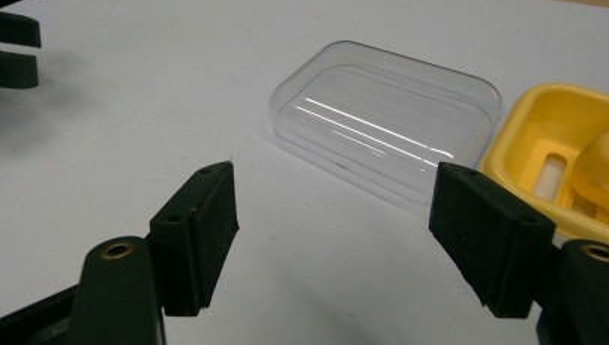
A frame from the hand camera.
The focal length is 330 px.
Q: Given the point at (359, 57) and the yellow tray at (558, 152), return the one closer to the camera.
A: The yellow tray at (558, 152).
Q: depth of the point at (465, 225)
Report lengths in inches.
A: 3.4 inches.
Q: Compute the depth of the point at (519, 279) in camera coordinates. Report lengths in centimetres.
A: 7.1 centimetres.
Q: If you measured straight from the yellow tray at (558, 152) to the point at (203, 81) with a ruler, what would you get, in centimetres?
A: 24.8 centimetres.
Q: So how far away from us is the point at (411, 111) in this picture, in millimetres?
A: 222 millimetres.
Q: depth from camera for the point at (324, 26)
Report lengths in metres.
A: 0.306 metres.
